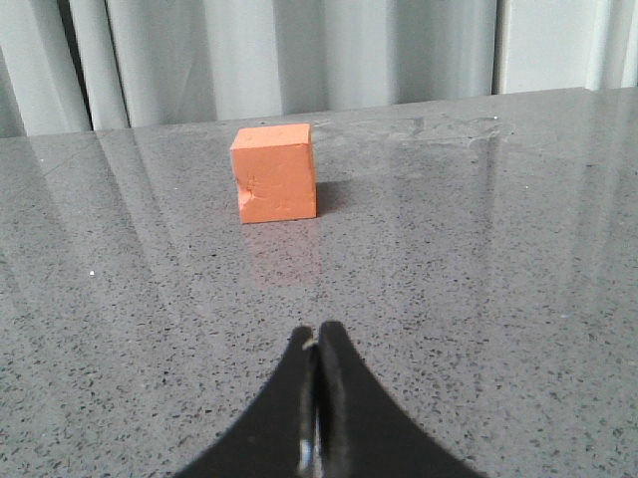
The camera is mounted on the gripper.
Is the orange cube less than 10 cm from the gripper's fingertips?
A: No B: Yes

A

